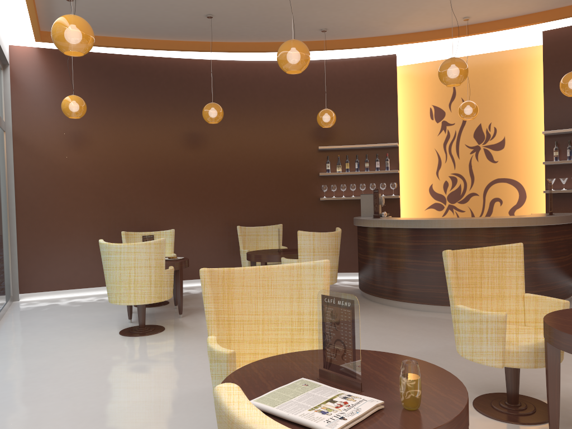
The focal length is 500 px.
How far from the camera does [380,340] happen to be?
4.74 meters

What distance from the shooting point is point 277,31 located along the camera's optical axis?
301 inches

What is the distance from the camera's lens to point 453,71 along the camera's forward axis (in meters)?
4.96

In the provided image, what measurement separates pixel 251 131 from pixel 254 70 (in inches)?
41.5

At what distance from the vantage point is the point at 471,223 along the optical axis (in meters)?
5.58

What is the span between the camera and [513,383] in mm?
3092

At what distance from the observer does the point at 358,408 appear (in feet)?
4.97

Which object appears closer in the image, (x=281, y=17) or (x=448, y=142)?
(x=281, y=17)

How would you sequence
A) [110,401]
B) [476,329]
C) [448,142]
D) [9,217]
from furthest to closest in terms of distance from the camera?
1. [448,142]
2. [9,217]
3. [110,401]
4. [476,329]

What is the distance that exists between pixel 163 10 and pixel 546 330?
20.1ft

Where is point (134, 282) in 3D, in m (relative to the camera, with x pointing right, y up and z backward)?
(-1.53, -0.69, -5.02)

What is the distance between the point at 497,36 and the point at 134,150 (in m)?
6.06

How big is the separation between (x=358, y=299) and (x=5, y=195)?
5203 mm

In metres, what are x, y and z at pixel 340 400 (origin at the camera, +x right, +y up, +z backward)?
(0.17, -0.59, -1.58)

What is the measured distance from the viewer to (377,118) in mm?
8460

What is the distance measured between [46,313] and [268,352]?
4.75m

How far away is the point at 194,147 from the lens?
8.31 m

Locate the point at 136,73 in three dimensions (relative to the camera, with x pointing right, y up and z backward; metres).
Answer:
(-2.41, 2.28, -8.00)

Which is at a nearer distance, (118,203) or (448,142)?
(118,203)

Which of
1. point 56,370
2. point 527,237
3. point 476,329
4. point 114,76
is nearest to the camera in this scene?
point 476,329

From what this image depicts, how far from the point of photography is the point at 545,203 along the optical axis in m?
8.15

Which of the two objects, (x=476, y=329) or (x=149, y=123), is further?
(x=149, y=123)

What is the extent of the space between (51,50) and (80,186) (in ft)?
6.88
